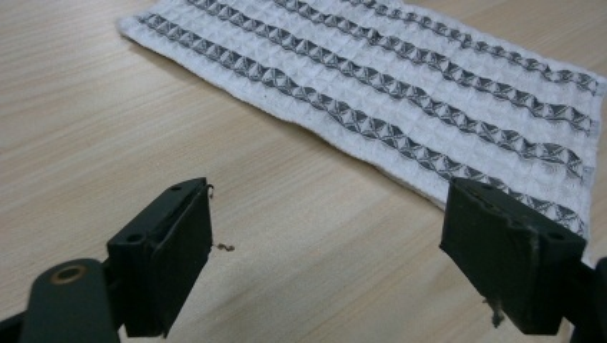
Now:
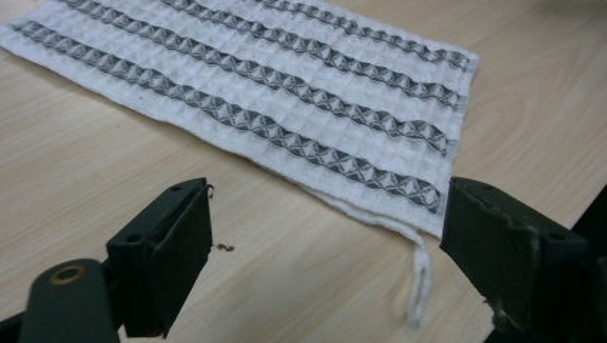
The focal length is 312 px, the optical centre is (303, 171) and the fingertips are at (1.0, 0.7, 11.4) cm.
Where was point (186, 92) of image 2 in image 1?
[309, 94]
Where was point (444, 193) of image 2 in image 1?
[586, 223]
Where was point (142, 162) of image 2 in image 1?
[268, 160]
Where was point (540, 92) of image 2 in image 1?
out of view
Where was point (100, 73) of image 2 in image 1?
[223, 68]
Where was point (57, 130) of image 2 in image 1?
[180, 122]
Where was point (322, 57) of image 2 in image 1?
[441, 70]
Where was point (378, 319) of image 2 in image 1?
out of view
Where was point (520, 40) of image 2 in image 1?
out of view
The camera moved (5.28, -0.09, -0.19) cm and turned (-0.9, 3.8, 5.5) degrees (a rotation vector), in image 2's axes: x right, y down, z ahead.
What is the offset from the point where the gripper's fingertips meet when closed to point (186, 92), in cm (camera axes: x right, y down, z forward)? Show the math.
Same point in image 1: (309, 94)
Lens distortion: small
Without the rotation = (309, 94) rotated by (0.9, -3.8, -5.5) degrees = (281, 89)
Parallax in x = 281 - 186 = 95 px
Pixels from centre = 281 - 303 = -22 px
Depth = (focal length · move right - pixels from centre · move ahead) / parallax = (312 · 5.28 - (-22) · (-0.19)) / 95 = (1647.36 - 4.18) / 95 = 1643.18 / 95 = 17.3 cm
Right of the camera = (x - centre x) · depth / focal length = (186 - 303) · 17.3 / 312 = -6.5 cm
Down from the camera = (y - centre y) · depth / focal length = (92 - 171) · 17.3 / 312 = -4.4 cm
Offset = (right, down, depth) - fingertips = (-6.5, -4.4, 17.3) - (1.0, 0.7, 11.4) = (-7.5, -5.1, 5.9) cm
Between the fingers? no
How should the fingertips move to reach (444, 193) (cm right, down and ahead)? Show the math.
Same point in image 1: (586, 223)
Lens distortion: small
Without the rotation = (586, 223) rotated by (0.9, -3.8, -5.5) degrees = (553, 190)
Parallax in x = 553 - 444 = 109 px
Pixels from centre = 553 - 303 = 250 px
Depth = (focal length · move right - pixels from centre · move ahead) / parallax = (312 · 5.28 - 250 · (-0.19)) / 109 = (1647.36 - (-47.5)) / 109 = 1694.86 / 109 = 15.5 cm
Right of the camera = (x - centre x) · depth / focal length = (444 - 303) · 15.5 / 312 = 7.0 cm
Down from the camera = (y - centre y) · depth / focal length = (193 - 171) · 15.5 / 312 = 1.1 cm
Offset = (right, down, depth) - fingertips = (7.0, 1.1, 15.5) - (1.0, 0.7, 11.4) = (6.0, 0.4, 4.1) cm
Between the fingers? no
